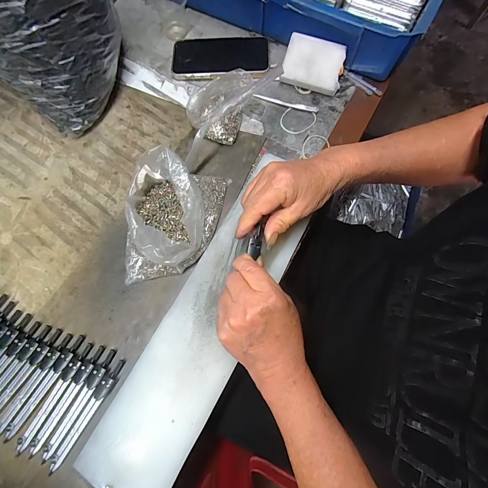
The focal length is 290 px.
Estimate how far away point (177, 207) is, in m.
0.31
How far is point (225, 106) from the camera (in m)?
0.33
